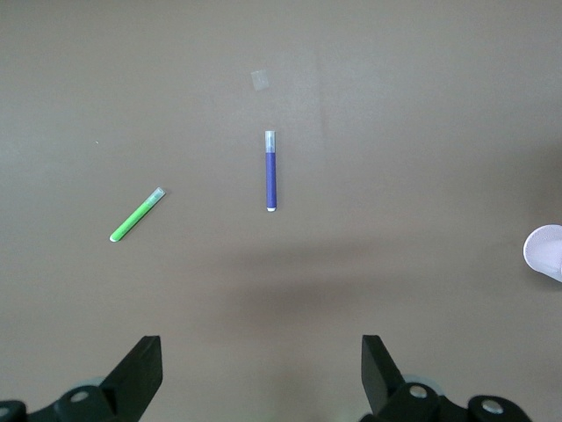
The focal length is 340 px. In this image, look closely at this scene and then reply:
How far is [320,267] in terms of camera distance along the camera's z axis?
0.585 meters

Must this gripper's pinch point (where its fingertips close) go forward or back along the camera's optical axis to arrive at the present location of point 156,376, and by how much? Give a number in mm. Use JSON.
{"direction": "back", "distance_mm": 19}

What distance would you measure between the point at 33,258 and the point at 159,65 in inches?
16.77

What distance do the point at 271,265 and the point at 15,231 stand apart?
0.481 m

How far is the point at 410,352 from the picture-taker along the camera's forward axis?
0.593 m

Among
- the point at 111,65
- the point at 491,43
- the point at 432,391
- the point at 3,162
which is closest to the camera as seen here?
the point at 432,391

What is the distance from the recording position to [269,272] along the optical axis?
594 millimetres

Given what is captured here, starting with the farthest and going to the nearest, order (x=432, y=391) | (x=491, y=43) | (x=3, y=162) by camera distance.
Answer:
1. (x=3, y=162)
2. (x=491, y=43)
3. (x=432, y=391)

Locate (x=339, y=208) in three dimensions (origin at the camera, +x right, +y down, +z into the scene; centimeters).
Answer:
(9.3, -1.0, 56.8)

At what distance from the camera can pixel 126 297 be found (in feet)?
2.050

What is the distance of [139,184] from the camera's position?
59.1cm

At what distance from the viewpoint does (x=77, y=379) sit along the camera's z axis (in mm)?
658

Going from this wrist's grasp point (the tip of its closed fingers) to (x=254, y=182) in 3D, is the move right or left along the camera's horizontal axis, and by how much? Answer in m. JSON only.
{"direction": "left", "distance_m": 0.039}

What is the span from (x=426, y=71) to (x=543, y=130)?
20.4 cm

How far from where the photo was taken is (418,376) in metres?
0.595

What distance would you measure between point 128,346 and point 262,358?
0.256 m

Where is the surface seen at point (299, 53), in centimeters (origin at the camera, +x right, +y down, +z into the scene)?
(2.4, -25.6, 53.8)

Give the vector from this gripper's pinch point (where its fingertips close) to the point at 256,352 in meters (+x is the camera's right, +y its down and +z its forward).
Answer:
(-0.039, 0.189, 0.454)

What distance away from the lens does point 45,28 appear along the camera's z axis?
0.565m

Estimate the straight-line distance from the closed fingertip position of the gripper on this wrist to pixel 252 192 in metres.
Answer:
0.426

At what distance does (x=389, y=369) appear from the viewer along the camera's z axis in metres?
0.119

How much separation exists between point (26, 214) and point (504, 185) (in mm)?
829

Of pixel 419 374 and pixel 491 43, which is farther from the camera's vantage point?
pixel 419 374

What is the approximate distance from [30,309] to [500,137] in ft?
2.911

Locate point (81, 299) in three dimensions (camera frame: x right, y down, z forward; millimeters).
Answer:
(-380, 158, 633)

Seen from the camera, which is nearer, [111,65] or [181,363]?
[111,65]
